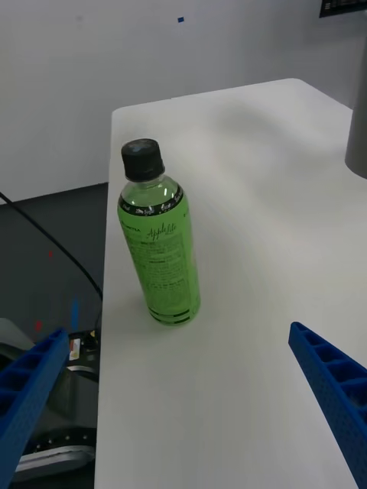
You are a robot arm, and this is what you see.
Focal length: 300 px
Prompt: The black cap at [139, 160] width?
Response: About 2.8 centimeters, judging by the image.

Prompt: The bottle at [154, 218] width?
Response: About 5.8 centimeters, judging by the image.

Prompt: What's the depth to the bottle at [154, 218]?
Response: Looks like 23.9 centimeters.

